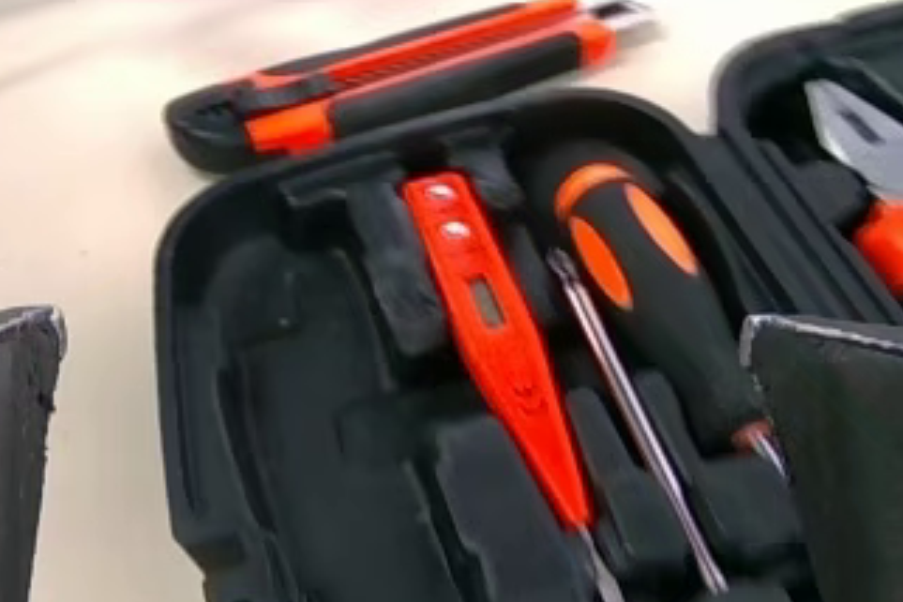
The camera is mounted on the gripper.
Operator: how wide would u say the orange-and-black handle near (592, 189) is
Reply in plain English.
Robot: 2.3 cm or so.
